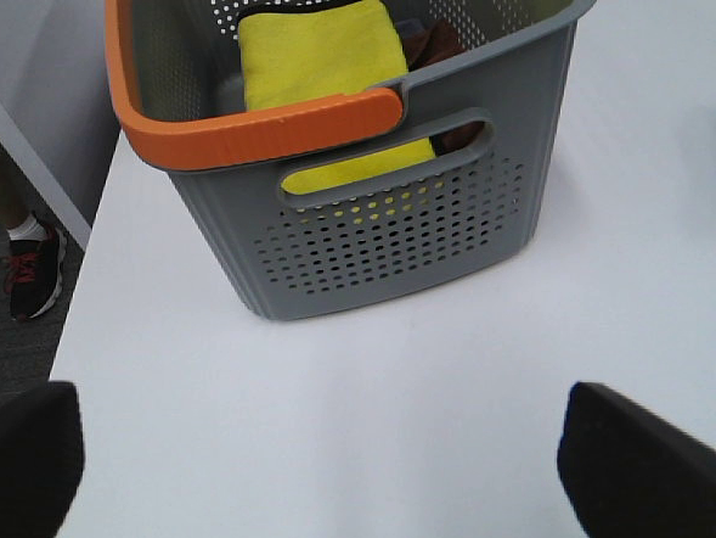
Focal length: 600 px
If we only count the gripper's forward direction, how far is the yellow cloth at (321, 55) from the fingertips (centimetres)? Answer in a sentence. The remaining forward travel before the fingers are even with the yellow cloth at (321, 55) is 42.7 centimetres.
